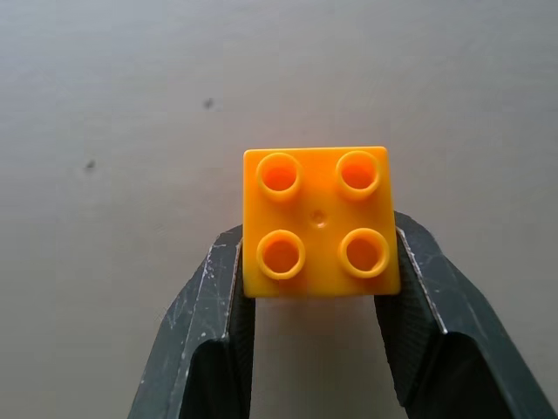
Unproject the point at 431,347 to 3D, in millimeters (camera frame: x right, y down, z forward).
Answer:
(28, 25, 62)

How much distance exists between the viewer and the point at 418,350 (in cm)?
6.5

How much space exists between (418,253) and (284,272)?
29 mm

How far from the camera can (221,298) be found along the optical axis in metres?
0.07

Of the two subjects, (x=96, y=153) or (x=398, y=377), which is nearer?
(x=398, y=377)

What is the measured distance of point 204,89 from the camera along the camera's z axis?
13.2 centimetres

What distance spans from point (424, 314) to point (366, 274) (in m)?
0.01

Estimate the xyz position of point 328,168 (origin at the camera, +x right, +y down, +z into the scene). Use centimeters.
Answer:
(1.1, -1.0, 7.9)

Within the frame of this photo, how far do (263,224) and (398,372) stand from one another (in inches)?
1.74

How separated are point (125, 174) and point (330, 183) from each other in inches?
3.19

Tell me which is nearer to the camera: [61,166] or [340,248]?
[340,248]

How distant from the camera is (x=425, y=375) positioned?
6.5 centimetres

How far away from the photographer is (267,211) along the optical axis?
0.258ft

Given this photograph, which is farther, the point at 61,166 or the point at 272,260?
the point at 61,166

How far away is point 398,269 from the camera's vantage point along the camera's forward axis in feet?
0.24

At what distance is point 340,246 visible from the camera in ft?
0.24

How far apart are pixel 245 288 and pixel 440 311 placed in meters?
0.04

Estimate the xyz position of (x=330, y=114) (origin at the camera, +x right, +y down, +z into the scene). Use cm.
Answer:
(1.9, -3.6, 12.7)

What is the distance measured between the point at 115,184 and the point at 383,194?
0.307ft

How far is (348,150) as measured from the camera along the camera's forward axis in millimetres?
80

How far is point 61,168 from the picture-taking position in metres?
0.13
